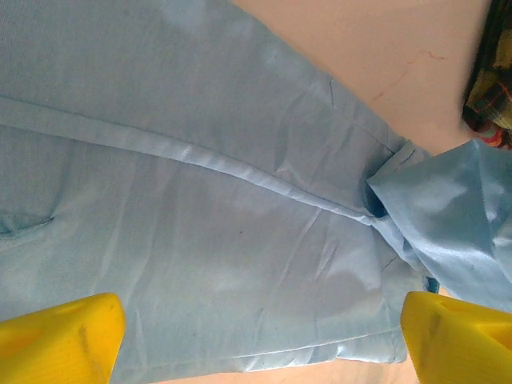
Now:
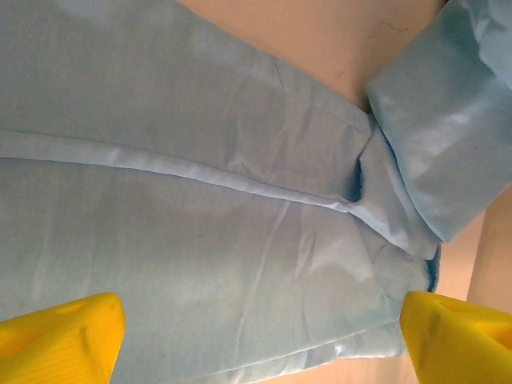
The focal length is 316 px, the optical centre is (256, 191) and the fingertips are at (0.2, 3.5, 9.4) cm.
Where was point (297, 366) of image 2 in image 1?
[303, 360]
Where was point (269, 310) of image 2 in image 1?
[287, 306]
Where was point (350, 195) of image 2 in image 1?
[375, 210]
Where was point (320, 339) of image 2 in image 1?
[327, 338]
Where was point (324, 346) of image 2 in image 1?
[329, 345]
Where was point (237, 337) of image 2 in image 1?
[257, 326]
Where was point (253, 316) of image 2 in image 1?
[273, 310]
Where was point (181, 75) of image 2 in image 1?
[249, 85]
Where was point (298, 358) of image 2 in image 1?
[305, 353]
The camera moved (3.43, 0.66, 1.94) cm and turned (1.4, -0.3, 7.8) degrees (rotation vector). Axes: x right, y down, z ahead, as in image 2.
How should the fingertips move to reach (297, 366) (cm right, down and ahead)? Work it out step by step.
Same point in image 1: (303, 360)
Lens distortion: small
Without the rotation = (303, 360) rotated by (-1.4, 0.3, -7.8) degrees = (329, 362)
Shift in x = 329 − 297 = 32 px
Pixels from centre = 329 − 256 = 73 px
Depth = (focal length × move right − pixels from centre × move ahead) ÷ shift = (316 × 3.43 − 73 × 1.94) ÷ 32 = (1083.88 − 141.62) ÷ 32 = 942.26 ÷ 32 = 29.4 cm
Right of the camera ≈ 3.8 cm
Down from the camera ≈ 16.5 cm
From the fingertips = (right, down, depth) − fingertips = (3.8, 16.5, 29.4) − (0.2, 3.5, 9.4) = (3.6, 13.0, 20.0) cm
Is that point where the fingertips would close? no
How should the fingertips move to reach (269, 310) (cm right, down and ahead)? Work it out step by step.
Same point in image 1: (287, 306)
Lens distortion: small
Without the rotation = (287, 306) rotated by (-1.4, 0.3, -7.8) degrees = (305, 309)
Shift in x = 305 − 269 = 36 px
Pixels from centre = 305 − 256 = 49 px
Depth = (focal length × move right − pixels from centre × move ahead) ÷ shift = (316 × 3.43 − 49 × 1.94) ÷ 36 = (1083.88 − 95.06) ÷ 36 = 988.82 ÷ 36 = 27.5 cm
Right of the camera = (x − centre x) × depth ÷ focal length = (269 − 256) × 27.5 ÷ 316 = 1.1 cm
Down from the camera = (y − centre y) × depth ÷ focal length = (310 − 191) × 27.5 ÷ 316 = 10.4 cm
From the fingertips = (right, down, depth) − fingertips = (1.1, 10.4, 27.5) − (0.2, 3.5, 9.4) = (0.9, 6.9, 18.1) cm
Is that point where the fingertips would close? no
